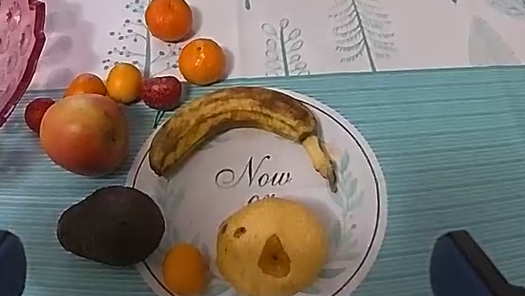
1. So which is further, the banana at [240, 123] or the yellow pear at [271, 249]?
Probably the banana.
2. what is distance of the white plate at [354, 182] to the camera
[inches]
14.3 inches or so.
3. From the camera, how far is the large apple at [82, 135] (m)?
Approximately 0.339 metres.
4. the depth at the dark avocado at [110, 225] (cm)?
Approximately 30.9 centimetres.
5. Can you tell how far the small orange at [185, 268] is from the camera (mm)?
308 millimetres from the camera.
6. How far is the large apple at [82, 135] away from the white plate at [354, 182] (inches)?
About 8.2 inches.
